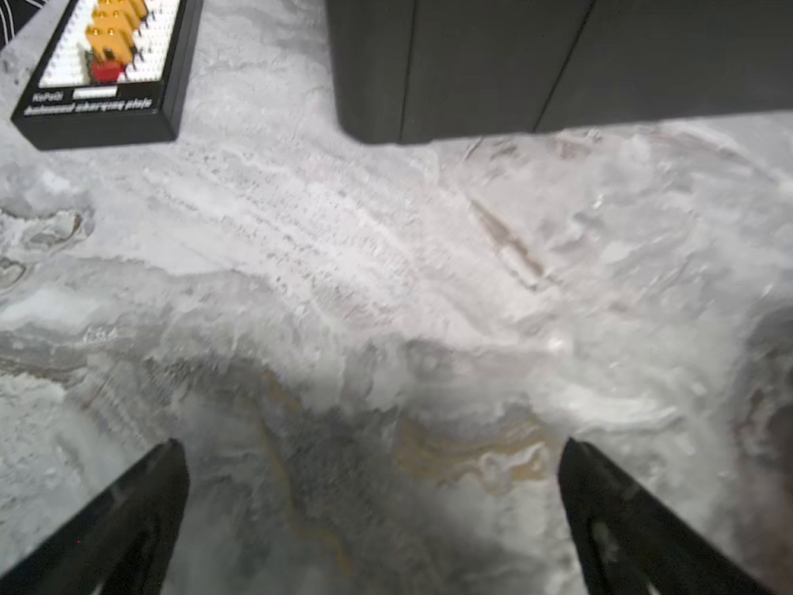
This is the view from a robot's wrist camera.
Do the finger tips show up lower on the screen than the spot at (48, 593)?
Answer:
No.
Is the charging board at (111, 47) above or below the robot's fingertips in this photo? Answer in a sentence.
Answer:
In the photo, the charging board at (111, 47) is above the robot's fingertips.
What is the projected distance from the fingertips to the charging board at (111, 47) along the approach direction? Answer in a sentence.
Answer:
Counting only the direction the gripper points, the charging board at (111, 47) is ahead of the jaw tips by 16.1cm.
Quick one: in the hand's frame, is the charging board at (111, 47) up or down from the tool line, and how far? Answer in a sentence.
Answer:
The up/down move of the end effector in its own frame that lines it up with the charging board at (111, 47) is 7.9cm up.
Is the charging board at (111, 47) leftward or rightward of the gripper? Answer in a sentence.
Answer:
To line up with the charging board at (111, 47), the gripper must shift left.
